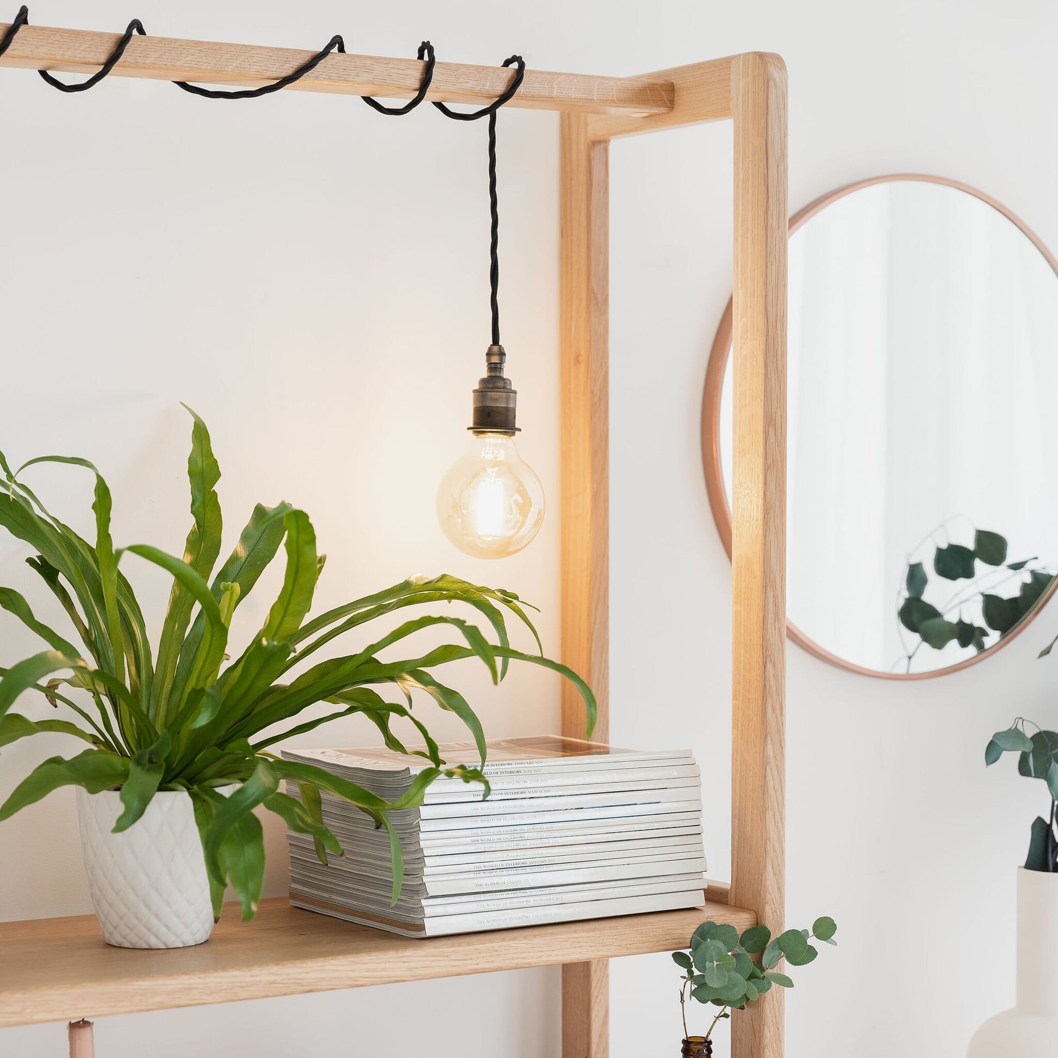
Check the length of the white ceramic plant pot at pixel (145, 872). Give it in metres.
Around 0.140 metres
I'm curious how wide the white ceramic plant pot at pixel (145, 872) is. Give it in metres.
Around 0.098 metres
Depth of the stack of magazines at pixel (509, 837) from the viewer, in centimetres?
Around 173.4 centimetres
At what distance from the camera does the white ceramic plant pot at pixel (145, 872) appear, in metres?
Around 1.655 metres
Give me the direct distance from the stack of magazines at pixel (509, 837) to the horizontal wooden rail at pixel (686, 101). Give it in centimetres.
Around 69.6 centimetres
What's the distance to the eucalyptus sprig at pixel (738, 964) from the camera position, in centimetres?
Around 176.1 centimetres
